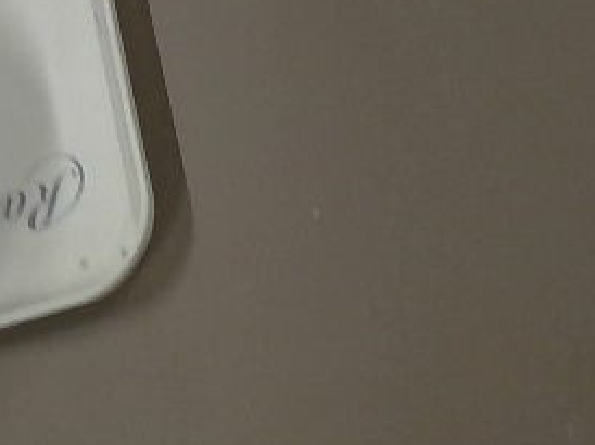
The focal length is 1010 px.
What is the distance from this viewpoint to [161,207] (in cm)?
38.4

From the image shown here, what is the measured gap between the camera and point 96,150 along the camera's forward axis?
1.295 feet

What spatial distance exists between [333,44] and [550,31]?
7.9cm

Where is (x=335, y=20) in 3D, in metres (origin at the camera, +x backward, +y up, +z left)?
(-0.379, 0.076, -0.014)

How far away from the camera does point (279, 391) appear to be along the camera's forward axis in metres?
0.356

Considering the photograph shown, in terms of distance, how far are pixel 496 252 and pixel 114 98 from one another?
162 millimetres

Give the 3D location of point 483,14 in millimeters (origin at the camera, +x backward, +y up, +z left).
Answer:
(-362, 75, -67)

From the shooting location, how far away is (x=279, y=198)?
14.58 inches

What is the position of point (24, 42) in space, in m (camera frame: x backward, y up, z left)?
(-0.416, 0.075, 0.113)

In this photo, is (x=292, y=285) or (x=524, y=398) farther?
(x=292, y=285)

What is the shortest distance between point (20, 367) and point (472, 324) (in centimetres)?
17.4

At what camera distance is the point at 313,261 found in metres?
0.362

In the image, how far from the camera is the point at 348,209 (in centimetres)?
36.2

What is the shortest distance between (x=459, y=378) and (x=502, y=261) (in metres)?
0.042

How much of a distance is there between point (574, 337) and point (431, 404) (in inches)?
2.06

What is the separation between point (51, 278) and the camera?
389mm

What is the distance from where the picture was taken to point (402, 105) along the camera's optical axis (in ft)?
1.194

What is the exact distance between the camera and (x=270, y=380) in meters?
0.358

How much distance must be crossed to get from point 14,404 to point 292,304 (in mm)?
117

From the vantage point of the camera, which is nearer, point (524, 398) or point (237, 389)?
point (524, 398)
